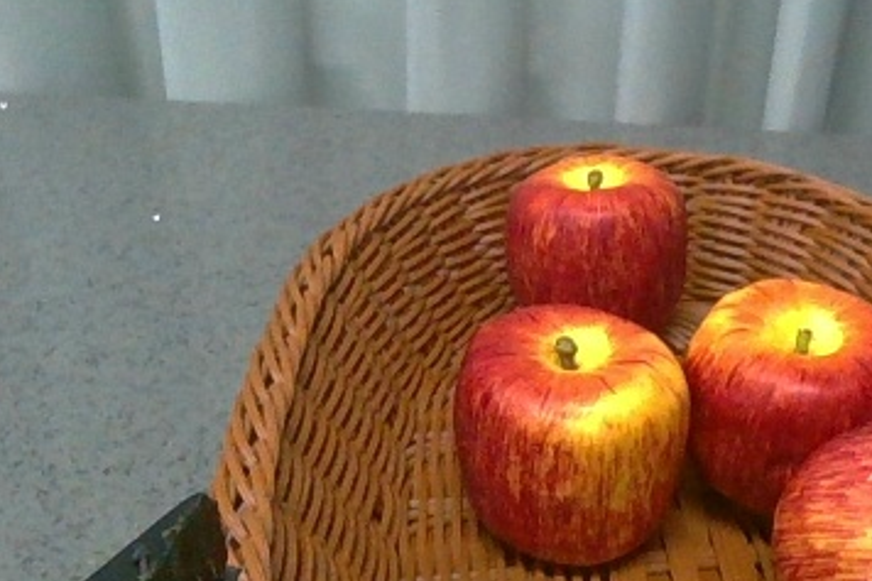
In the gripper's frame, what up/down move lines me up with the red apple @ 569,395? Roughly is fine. down: 3 inches
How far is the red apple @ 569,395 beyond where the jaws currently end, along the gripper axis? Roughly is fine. 5 inches
